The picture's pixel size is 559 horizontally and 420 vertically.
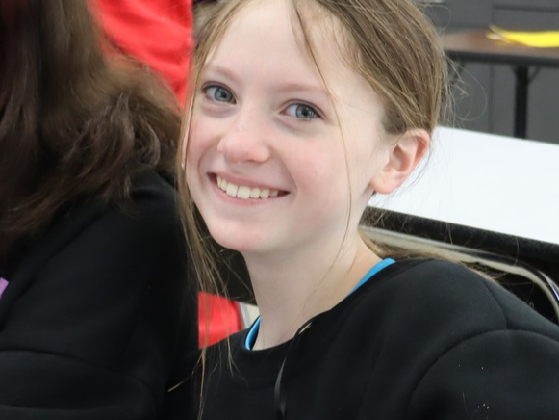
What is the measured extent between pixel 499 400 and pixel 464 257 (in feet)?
2.88

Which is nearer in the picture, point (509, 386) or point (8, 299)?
point (509, 386)

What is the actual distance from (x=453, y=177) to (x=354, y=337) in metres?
1.15

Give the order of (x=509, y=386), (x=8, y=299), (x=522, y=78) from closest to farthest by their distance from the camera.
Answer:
(x=509, y=386)
(x=8, y=299)
(x=522, y=78)

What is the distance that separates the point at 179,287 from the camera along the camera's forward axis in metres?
1.25

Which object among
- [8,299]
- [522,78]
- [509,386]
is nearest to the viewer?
[509,386]

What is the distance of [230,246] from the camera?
1.07 metres

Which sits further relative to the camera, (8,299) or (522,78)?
(522,78)

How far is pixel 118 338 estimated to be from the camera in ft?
3.86

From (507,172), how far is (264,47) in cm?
119

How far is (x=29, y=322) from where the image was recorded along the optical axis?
1175 millimetres

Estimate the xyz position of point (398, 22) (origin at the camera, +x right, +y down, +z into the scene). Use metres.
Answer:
(0.08, -0.12, 1.09)

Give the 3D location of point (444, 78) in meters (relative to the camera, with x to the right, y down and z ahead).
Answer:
(0.11, -0.09, 1.14)

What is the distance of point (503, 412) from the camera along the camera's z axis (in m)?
0.91

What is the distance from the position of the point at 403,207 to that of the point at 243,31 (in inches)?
32.6

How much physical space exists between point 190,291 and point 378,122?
0.26 m

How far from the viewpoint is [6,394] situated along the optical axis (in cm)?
113

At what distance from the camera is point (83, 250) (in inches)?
47.5

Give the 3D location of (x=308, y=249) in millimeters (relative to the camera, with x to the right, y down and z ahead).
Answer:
(19, 27, 1079)

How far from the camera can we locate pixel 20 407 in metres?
1.12

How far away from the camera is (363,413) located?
0.97m

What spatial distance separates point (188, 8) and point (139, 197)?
4.45 ft
